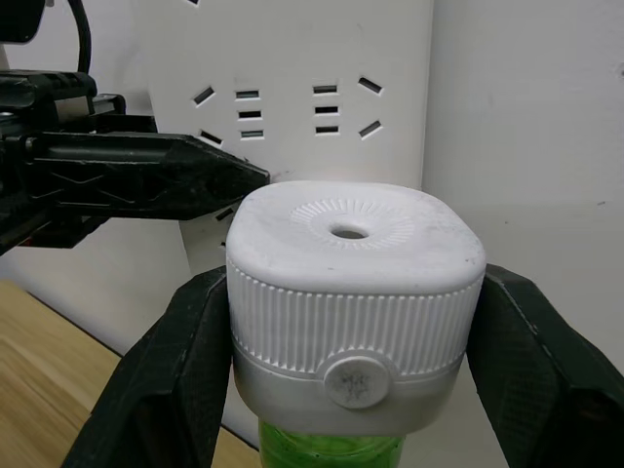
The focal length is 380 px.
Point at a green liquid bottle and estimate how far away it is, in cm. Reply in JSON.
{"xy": [332, 449], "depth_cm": 9.2}
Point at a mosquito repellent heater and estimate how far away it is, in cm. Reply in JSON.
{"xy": [355, 293], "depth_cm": 6.8}
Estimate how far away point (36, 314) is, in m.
0.444
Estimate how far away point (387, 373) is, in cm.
7.2
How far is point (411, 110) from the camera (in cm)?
11.8
